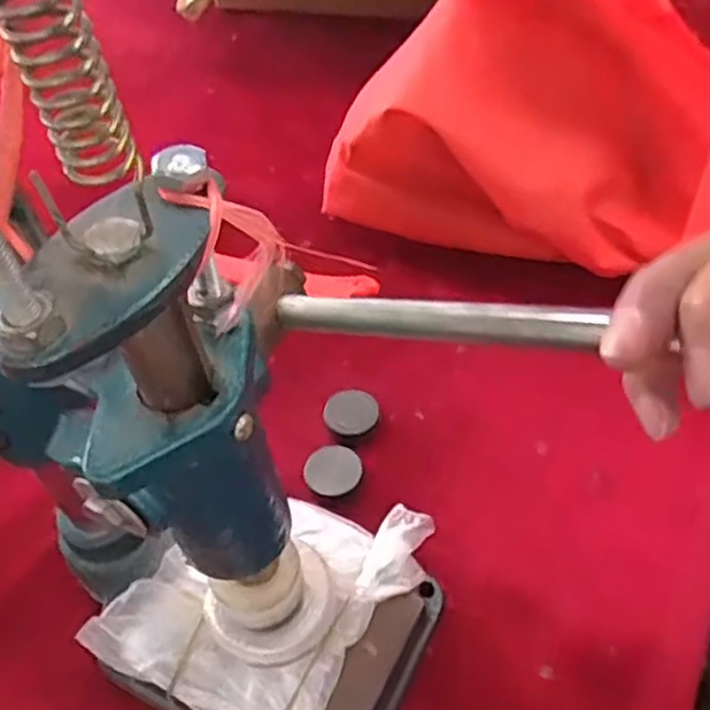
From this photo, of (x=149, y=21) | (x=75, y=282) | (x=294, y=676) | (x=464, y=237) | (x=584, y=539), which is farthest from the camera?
(x=149, y=21)

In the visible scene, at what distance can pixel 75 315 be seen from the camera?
17.3 cm

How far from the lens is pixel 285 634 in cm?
33.5

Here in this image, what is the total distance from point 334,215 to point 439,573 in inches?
10.80

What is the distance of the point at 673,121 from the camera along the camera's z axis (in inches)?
18.50

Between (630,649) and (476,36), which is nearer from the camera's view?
(630,649)

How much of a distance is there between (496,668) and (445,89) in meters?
0.348

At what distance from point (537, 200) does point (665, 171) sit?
0.272 ft

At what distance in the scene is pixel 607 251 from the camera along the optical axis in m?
0.487

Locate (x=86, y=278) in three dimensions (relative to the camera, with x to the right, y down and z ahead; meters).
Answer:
(-0.064, -0.018, 0.180)

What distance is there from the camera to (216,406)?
220 millimetres

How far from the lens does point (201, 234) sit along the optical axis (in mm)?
190

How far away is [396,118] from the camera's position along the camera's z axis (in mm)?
489

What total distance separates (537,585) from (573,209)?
241mm

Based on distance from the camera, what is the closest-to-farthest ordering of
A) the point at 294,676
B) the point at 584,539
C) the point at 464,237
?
the point at 294,676 < the point at 584,539 < the point at 464,237

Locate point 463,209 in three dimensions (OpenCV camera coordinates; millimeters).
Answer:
(75, -100, 521)

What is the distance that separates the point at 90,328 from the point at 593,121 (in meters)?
0.403

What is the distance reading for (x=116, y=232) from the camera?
0.601 feet

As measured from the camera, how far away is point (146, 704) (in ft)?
1.189

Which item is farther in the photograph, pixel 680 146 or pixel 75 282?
pixel 680 146

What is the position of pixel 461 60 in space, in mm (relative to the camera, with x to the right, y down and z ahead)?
(70, -194, 497)

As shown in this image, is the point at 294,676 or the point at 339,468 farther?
the point at 339,468

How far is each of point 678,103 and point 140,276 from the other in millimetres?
402
